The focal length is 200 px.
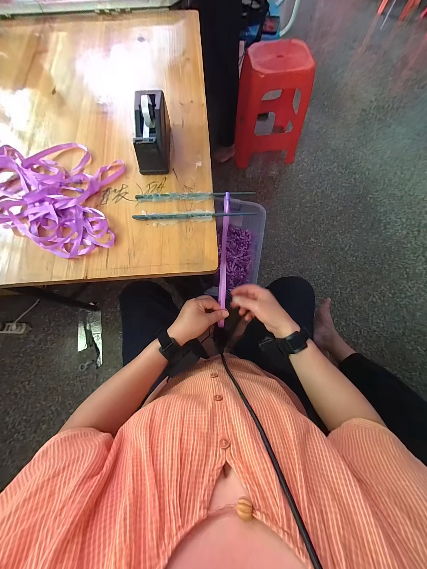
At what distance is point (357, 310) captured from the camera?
105.9cm

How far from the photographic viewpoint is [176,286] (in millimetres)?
763

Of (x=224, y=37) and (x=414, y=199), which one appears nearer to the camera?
(x=224, y=37)

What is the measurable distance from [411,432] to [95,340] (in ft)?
4.337

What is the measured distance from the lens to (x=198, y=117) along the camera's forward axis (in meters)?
0.467

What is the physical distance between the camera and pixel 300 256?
1.158 meters

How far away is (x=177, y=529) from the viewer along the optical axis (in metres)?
0.158

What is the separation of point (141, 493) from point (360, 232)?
1.502 metres

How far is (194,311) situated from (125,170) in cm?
33.5

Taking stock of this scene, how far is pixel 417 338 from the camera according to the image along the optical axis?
102.9 centimetres

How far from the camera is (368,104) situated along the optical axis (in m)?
1.595

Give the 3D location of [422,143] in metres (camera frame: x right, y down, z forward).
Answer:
(1.584, -1.070, 1.483)

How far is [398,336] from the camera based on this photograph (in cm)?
101.6

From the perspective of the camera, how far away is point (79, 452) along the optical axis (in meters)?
0.234

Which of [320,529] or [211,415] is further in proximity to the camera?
[211,415]

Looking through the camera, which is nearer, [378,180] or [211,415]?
[211,415]

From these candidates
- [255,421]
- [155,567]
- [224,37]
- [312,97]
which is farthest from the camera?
[312,97]

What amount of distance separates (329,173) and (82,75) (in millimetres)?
1454

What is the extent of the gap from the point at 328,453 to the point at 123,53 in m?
0.971

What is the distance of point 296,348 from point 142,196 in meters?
0.425

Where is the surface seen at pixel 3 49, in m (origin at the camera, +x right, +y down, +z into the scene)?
(-0.614, -0.689, 0.571)

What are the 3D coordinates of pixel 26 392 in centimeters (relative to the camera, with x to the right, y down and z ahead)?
(-95.0, 54.7, 99.2)

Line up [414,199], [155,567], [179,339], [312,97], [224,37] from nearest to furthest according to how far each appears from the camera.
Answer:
[155,567]
[179,339]
[224,37]
[414,199]
[312,97]
